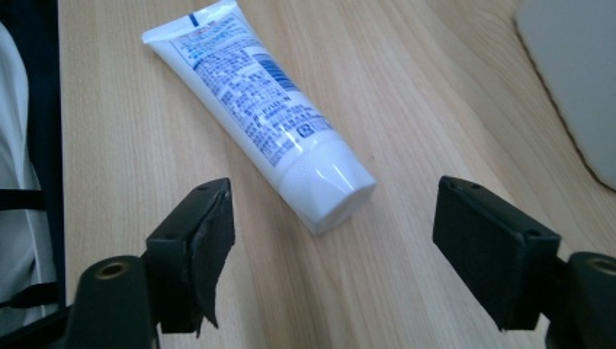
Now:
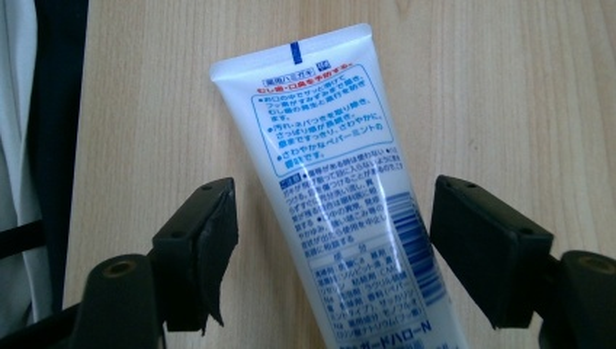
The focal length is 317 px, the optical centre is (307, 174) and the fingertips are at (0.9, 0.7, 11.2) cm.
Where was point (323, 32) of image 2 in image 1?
[207, 6]
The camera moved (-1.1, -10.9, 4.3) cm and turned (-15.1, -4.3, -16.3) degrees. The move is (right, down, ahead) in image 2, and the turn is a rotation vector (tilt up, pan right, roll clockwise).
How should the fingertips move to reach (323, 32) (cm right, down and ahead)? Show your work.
In image 1: (207, 6)
Lens distortion: small
Corrected for the turn = (207, 6) rotated by (15.1, 4.3, 16.3) degrees = (288, -141)
Disparity in y = -141 - 32 = -173 px
Pixels from centre = -141 - 174 = -315 px
Depth = (focal length × move down - pixels from centre × move ahead) / disparity = (317 × (-10.9) - (-315) × 4.3) / (-173) = (-3455.3 - (-1354.5)) / (-173) = -2100.8 / (-173) = 12.1 cm
Right of the camera = (x - centre x) × depth / focal length = (323 - 307) × 12.1 / 317 = 0.6 cm
Down from the camera = (y - centre y) × depth / focal length = (32 - 174) × 12.1 / 317 = -5.4 cm
Offset = (right, down, depth) - fingertips = (0.6, -5.4, 12.1) - (0.9, 0.7, 11.2) = (-0.3, -6.1, 0.9) cm
If I closed now, would that point be between the fingertips? no
